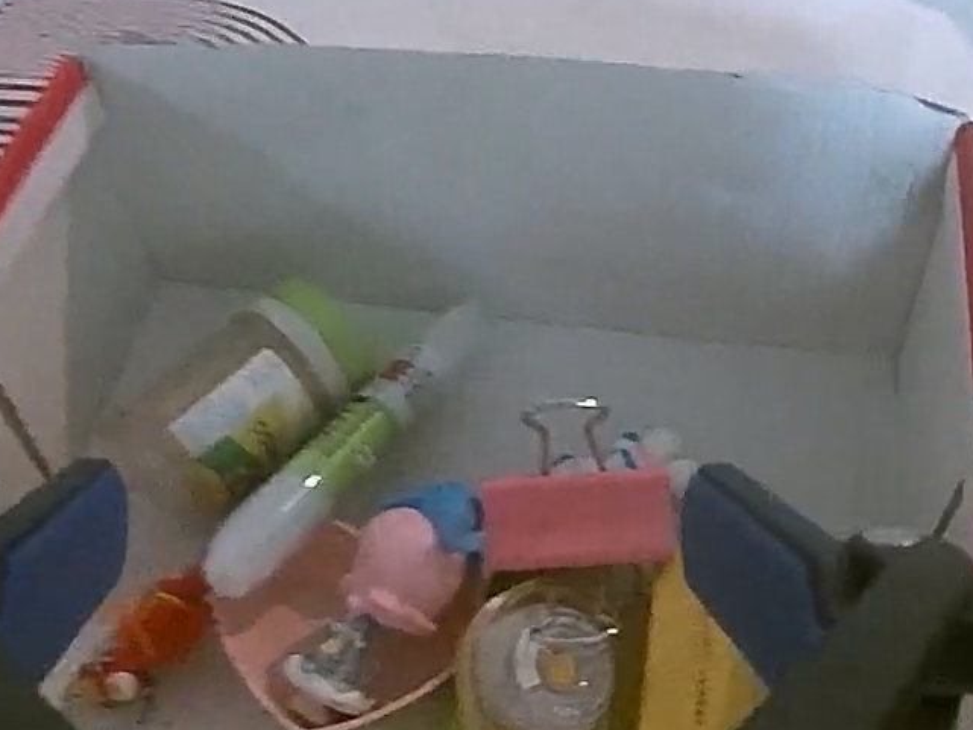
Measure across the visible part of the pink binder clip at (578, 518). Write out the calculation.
Real span ≈ 2.4 cm
Edge pixels: (576, 474), (581, 568)
Apparent span = √((581 - 576)² + (568 - 474)²) = 94 px
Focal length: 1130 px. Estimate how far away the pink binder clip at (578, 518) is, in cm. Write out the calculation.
Depth = focal length · real span / apparent span = 1130 · 2.4 / 94 = 28.9 cm
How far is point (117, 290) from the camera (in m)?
0.384
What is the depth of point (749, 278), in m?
0.345
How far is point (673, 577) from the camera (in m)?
0.277
